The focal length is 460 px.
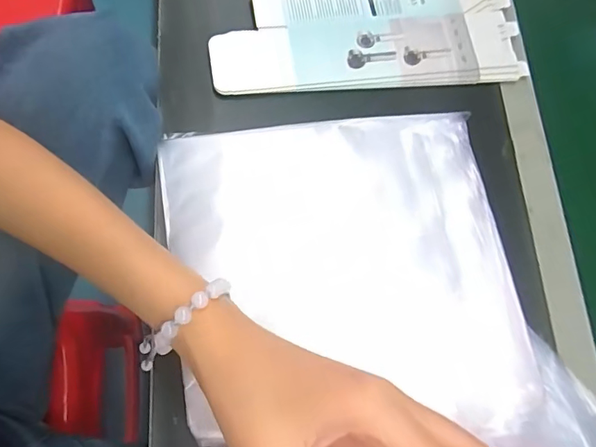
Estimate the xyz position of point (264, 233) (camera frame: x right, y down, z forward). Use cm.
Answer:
(-2.8, 0.8, 35.3)

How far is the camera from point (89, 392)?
0.594 m

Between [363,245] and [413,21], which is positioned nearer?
[363,245]

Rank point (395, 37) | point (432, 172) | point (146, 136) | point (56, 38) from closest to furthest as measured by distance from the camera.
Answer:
1. point (56, 38)
2. point (146, 136)
3. point (432, 172)
4. point (395, 37)

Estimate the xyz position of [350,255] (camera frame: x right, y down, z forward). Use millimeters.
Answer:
(36, 24, 355)

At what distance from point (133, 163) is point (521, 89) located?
1.149 ft

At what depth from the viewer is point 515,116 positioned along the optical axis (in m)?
0.452

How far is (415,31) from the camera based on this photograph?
0.447 metres

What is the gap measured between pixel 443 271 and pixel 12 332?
0.356m

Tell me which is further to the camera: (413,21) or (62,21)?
(413,21)

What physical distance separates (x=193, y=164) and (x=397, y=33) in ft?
0.740

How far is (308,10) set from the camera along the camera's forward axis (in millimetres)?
430

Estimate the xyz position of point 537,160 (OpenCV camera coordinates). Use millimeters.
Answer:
(200, -54, 445)

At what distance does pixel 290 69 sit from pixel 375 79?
0.250ft

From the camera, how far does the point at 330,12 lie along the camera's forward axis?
435mm

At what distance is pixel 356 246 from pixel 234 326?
0.159 metres

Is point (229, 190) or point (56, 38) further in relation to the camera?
point (229, 190)

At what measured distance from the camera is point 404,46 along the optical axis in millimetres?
440

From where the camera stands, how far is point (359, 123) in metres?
0.397

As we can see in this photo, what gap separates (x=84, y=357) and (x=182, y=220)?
376mm

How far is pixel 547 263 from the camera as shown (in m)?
0.413

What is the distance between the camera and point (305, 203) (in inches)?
14.39

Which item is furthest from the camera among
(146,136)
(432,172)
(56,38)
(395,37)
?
(395,37)
